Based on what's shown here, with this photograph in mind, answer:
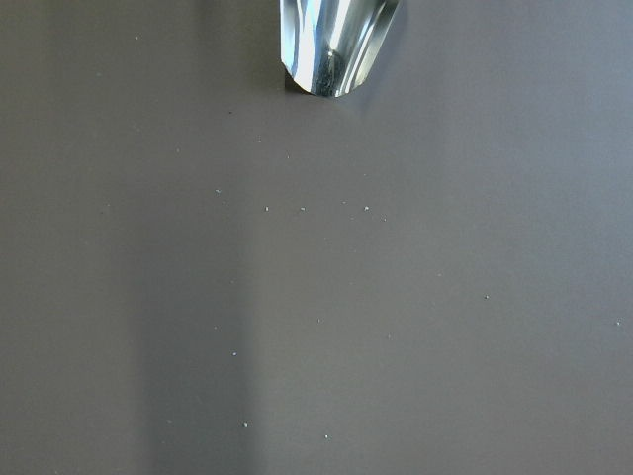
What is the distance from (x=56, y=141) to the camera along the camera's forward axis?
373 mm

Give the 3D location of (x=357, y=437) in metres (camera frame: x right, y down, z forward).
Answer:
(0.032, 0.165, 0.373)

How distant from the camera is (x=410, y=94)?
373mm

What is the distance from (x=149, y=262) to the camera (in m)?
0.37

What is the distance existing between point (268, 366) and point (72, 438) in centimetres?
17.1

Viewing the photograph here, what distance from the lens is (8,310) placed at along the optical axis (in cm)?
37.3

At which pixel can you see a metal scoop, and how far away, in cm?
(336,45), 35.5 cm

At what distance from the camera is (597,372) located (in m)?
0.37

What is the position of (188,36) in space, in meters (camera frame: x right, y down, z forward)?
(-0.106, -0.163, 0.373)

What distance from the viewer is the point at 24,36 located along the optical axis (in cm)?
37.3

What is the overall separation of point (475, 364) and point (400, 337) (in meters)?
0.07

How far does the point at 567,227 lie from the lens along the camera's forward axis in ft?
1.22

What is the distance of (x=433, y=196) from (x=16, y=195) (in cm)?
34.1

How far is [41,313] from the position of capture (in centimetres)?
37.3
